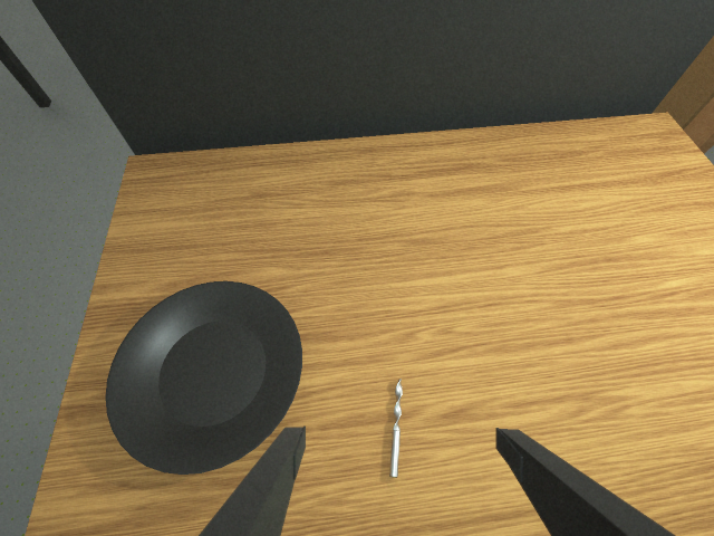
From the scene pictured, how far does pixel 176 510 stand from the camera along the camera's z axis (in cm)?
36.5

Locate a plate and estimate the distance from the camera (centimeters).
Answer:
[203,377], 42.8 centimeters

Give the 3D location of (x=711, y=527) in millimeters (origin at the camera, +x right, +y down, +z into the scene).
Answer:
(348, 255, 360)

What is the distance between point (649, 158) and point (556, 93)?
19.3 centimetres

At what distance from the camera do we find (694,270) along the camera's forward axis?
510 mm

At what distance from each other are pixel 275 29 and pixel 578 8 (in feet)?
1.462

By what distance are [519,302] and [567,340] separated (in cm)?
7.1

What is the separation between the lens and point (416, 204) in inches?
22.36

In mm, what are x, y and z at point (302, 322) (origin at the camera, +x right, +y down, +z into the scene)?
(-69, 69, 468)

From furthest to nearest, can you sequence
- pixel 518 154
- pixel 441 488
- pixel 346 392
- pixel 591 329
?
pixel 518 154 > pixel 591 329 > pixel 346 392 > pixel 441 488

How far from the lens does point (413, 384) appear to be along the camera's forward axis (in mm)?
429

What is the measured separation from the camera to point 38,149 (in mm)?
1809

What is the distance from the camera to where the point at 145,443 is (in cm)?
37.9

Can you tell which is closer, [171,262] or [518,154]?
[171,262]

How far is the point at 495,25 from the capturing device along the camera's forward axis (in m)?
0.547

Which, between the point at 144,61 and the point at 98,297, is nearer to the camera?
the point at 98,297

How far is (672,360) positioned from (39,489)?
0.720m

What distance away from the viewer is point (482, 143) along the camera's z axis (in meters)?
0.639
